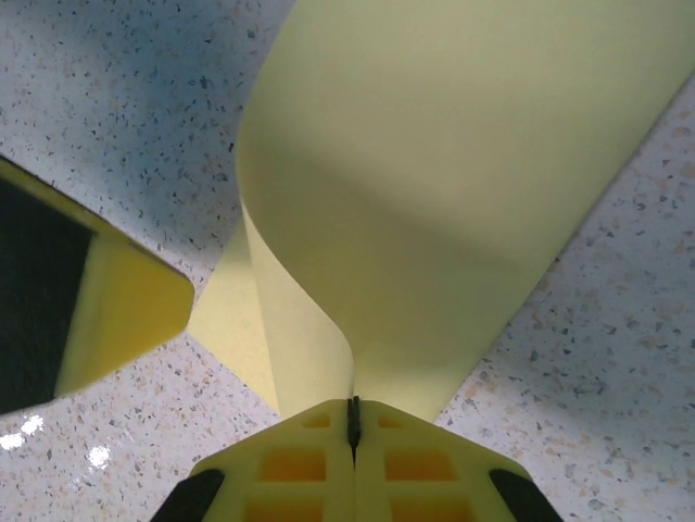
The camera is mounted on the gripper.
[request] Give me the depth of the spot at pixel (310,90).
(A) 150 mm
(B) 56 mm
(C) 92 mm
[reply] (A)
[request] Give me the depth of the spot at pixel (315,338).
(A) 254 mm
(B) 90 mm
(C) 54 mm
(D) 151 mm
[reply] (D)
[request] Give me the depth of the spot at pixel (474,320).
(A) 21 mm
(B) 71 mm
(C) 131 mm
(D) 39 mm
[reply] (C)
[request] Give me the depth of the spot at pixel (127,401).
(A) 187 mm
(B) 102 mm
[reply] (A)
